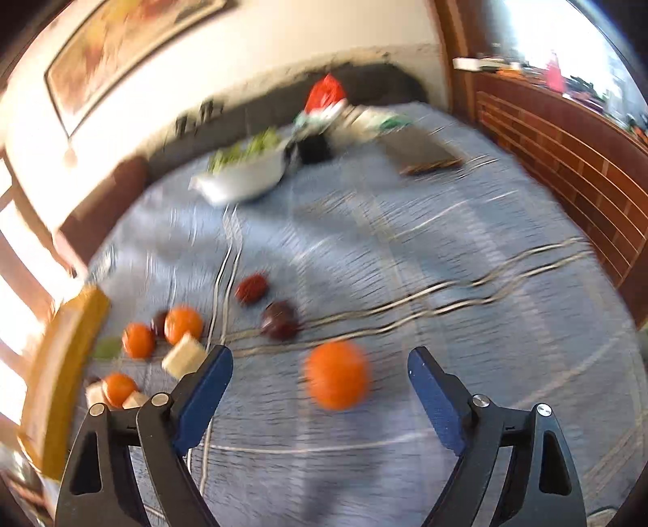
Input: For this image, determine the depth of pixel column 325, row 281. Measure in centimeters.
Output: 20 centimeters
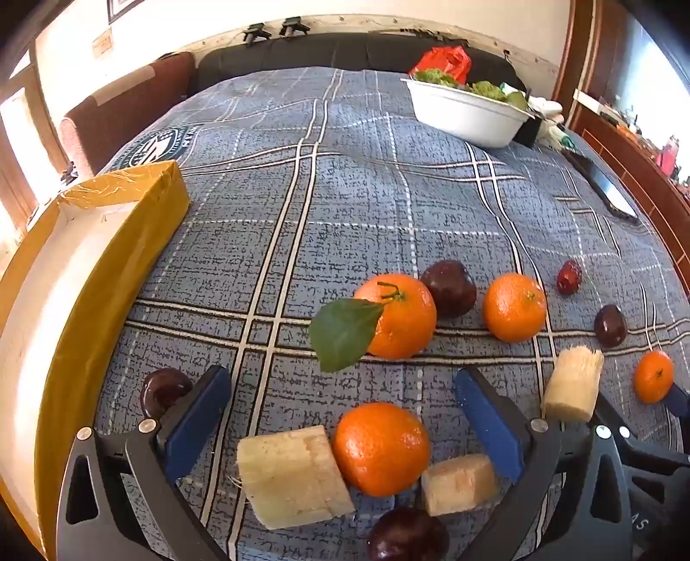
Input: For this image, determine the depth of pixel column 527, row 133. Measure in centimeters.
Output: 24 centimeters
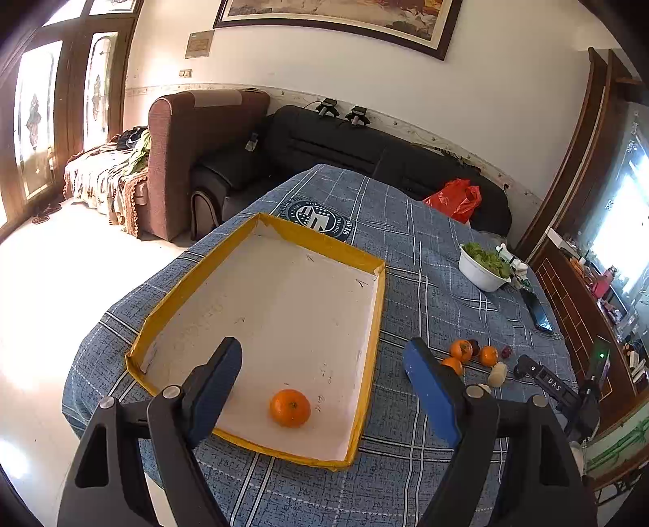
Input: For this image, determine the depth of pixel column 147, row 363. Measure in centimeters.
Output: 20 centimeters
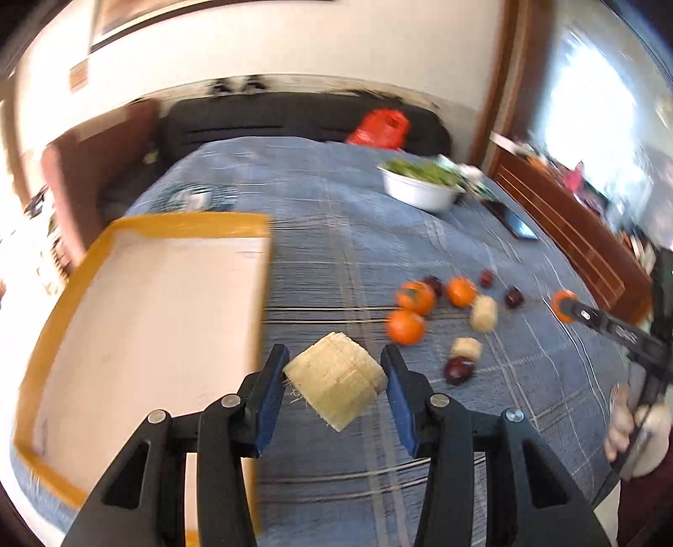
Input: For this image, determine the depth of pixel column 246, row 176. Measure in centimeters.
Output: 45 centimeters
